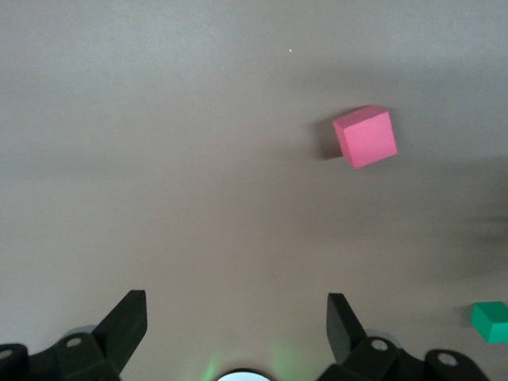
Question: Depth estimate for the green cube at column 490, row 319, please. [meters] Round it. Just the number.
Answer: 0.56

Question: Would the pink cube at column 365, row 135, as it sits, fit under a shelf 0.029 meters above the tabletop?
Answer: Nope.

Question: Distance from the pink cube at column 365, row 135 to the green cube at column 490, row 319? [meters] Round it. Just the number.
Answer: 0.44

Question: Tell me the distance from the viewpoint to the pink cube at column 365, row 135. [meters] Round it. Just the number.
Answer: 0.40

